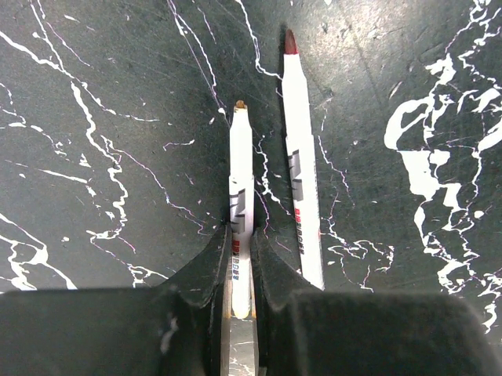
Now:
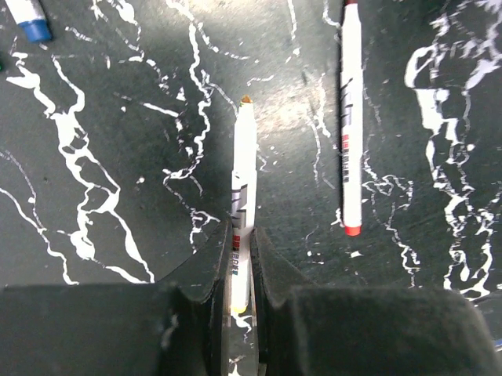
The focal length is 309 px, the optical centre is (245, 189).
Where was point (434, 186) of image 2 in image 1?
[425, 251]
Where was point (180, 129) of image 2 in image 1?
[93, 195]
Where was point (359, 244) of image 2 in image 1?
hidden
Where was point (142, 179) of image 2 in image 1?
[66, 238]
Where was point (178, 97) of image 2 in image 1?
[81, 163]
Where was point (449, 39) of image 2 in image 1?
[455, 88]
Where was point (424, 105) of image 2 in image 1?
[413, 169]
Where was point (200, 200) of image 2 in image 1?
[135, 258]
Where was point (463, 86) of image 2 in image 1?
[475, 147]
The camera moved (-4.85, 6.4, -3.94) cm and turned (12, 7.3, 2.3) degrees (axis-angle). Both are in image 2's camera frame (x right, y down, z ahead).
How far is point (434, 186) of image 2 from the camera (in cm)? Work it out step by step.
Same point in image 1: (425, 251)
Lens distortion: small
Without the rotation = (425, 251) rotated by (-12, -7.3, -2.3) degrees = (388, 309)
Shift in y = 309 - 186 = 123 px
Pixels from centre = 309 - 189 = 120 px
Depth = (focal length * move down - pixels from centre * move ahead) / shift = (309 * 6.4 - 120 * (-3.94)) / 123 = (1977.6 - (-472.8)) / 123 = 2450.4 / 123 = 19.9 cm
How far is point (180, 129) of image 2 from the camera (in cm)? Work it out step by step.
Same point in image 1: (93, 195)
Lens distortion: small
Without the rotation = (93, 195) rotated by (-12, -7.3, -2.3) degrees = (37, 272)
Shift in x = 37 - 180 = -143 px
Pixels from centre = 37 - 245 = -208 px
Depth = (focal length * move right - pixels from centre * move ahead) / shift = (309 * (-4.85) - (-208) * (-3.94)) / (-143) = (-1498.65 - 819.52) / (-143) = -2318.17 / (-143) = 16.2 cm
